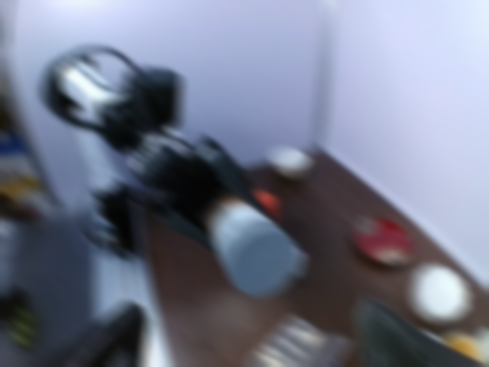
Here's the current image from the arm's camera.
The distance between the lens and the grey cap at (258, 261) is 16.8 centimeters.
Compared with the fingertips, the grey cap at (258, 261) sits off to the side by 0.5 centimeters right.
